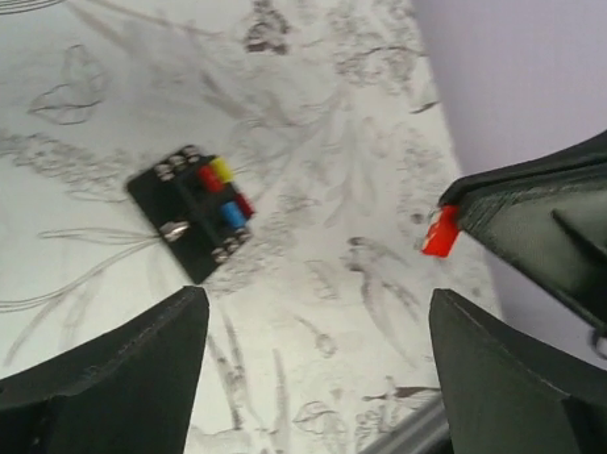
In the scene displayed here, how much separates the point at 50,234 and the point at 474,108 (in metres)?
0.649

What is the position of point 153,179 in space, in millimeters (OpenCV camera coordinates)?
(-103, -33, 360)

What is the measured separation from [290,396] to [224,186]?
0.171 meters

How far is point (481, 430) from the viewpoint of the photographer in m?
0.100

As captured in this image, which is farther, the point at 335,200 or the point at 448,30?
the point at 448,30

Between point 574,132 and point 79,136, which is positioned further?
point 574,132

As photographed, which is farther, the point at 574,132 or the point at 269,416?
the point at 574,132

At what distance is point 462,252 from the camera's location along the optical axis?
0.696 m

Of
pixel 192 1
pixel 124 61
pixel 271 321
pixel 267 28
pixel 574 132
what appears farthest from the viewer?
pixel 574 132

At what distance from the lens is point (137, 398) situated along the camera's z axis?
98mm

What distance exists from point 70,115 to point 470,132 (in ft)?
1.990

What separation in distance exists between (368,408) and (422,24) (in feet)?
1.998

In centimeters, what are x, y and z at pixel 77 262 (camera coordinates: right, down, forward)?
(-13.4, 2.1, 31.0)

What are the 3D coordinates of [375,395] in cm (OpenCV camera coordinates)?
(6.8, 15.9, 47.9)

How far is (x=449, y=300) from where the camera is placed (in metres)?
0.127

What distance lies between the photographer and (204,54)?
1.423 ft

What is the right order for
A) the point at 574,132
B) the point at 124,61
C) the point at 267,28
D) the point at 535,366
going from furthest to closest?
the point at 574,132
the point at 267,28
the point at 124,61
the point at 535,366

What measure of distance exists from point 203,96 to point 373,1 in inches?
15.11

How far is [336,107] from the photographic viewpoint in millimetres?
560

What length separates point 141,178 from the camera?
1.164 feet

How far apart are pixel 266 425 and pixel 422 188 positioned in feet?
1.262

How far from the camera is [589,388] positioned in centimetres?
7.2

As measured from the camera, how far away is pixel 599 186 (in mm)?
173
